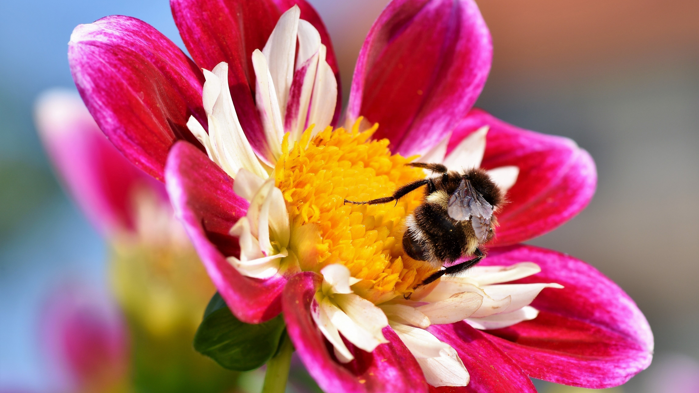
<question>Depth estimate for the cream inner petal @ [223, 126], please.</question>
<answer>101 millimeters</answer>
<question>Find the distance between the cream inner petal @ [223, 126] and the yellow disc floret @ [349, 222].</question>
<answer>19 millimeters</answer>
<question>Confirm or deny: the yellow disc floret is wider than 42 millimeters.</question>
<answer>No</answer>
